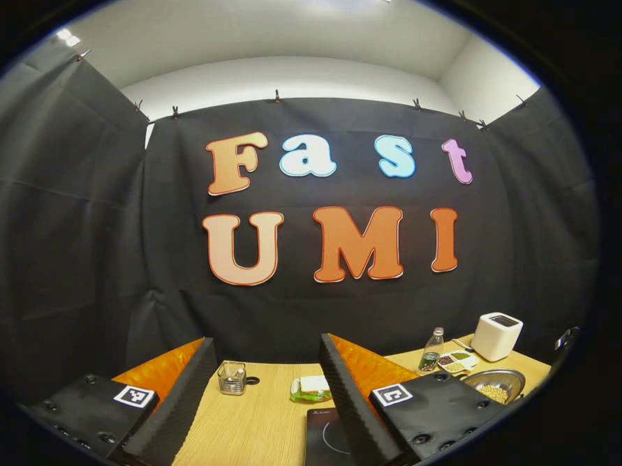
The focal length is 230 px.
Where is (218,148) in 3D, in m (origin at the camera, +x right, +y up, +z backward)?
(-0.374, 0.418, -0.830)

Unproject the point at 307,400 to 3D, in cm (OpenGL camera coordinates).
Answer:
(2.7, -54.4, -47.3)

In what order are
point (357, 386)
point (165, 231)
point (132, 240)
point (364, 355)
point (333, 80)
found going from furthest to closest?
point (333, 80), point (165, 231), point (132, 240), point (364, 355), point (357, 386)

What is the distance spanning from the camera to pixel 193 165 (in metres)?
0.811

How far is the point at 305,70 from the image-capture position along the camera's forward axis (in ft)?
3.397

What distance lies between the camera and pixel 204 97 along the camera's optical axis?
1.030 m

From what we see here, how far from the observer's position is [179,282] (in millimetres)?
770

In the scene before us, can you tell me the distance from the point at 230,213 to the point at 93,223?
0.506 meters

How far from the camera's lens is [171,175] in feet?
2.607

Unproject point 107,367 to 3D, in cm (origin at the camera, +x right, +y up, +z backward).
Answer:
(-59.7, -49.6, -34.5)

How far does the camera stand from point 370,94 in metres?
1.028

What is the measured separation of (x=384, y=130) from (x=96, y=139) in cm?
114.1

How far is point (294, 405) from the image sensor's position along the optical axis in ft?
1.477

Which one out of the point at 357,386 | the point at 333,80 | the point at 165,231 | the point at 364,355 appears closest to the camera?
the point at 357,386

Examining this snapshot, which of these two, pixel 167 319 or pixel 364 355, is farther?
pixel 167 319

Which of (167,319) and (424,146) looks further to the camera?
(424,146)

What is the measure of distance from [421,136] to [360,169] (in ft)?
1.455

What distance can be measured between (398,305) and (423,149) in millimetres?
793

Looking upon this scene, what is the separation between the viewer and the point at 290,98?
0.887 meters

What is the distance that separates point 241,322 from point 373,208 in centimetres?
71.9

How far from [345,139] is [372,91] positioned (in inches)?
23.27

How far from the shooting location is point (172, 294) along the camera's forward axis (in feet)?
2.461

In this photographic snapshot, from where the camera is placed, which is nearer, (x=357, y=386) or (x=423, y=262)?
(x=357, y=386)
